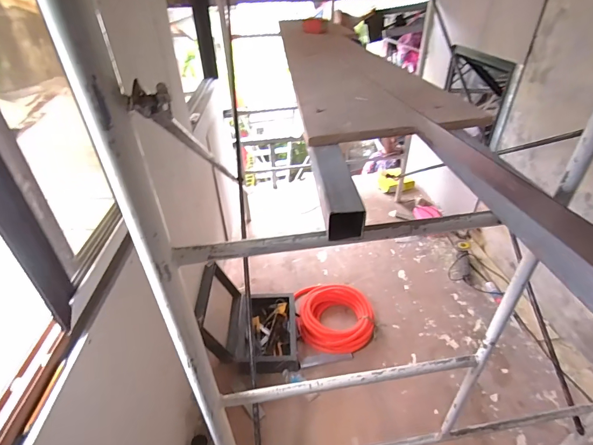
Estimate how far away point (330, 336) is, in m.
1.806
